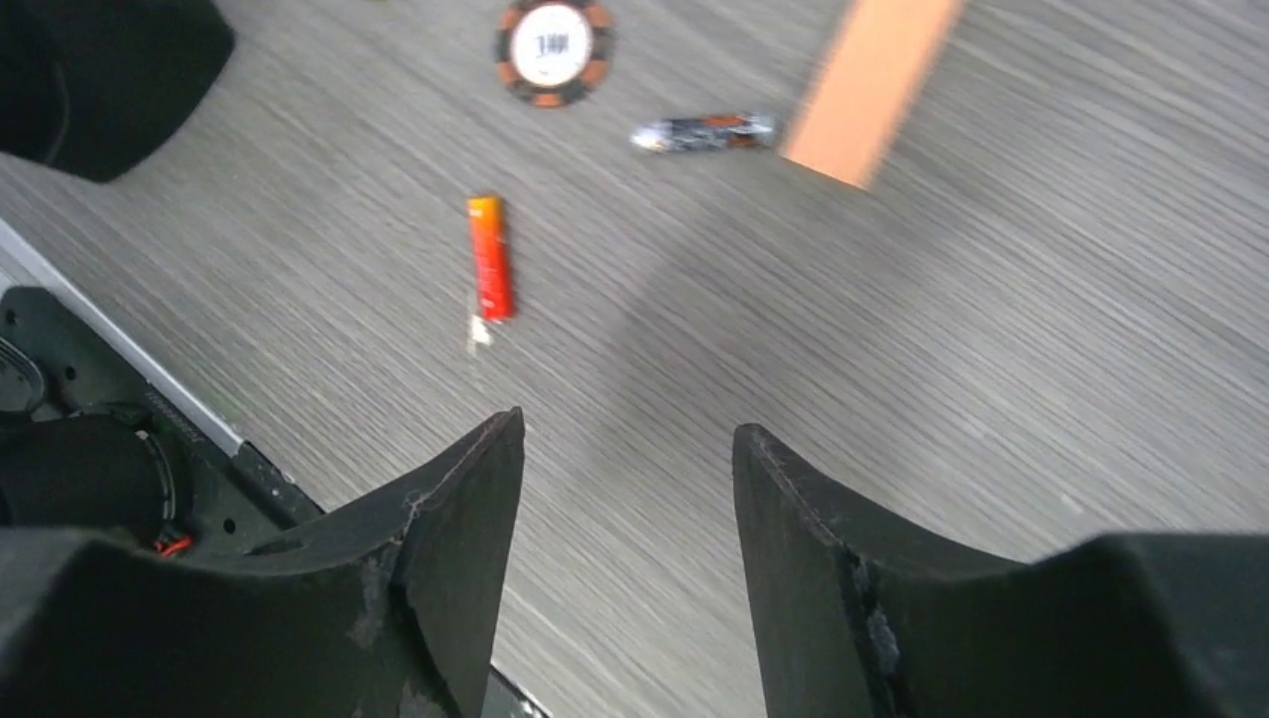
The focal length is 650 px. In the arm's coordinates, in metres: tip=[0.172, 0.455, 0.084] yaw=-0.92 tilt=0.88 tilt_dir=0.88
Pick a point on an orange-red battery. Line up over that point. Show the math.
Orange-red battery: at (487, 202)
Where the gripper would land: (685, 405)
Error right in the image ≈ -0.066 m
Error up in the image ≈ 0.069 m
Image right, in the arm's axes = (cos(yaw), sin(yaw)) = (cos(-0.92), sin(-0.92)) = (0.606, -0.796)
Image up, in the arm's axes = (-sin(yaw), cos(yaw)) = (0.796, 0.606)
Move = error right × image right + error up × image up = -0.066 × (0.606, -0.796) + 0.069 × (0.796, 0.606) = (0.015, 0.094) m
New position = tip + move = (0.172, 0.455) + (0.015, 0.094) = (0.187, 0.549) m
Length of the move = √(0.015² + 0.094²) = 0.095 m
Already lined up (within 0.02 m)? 0.095 ≥ 0.02, so no
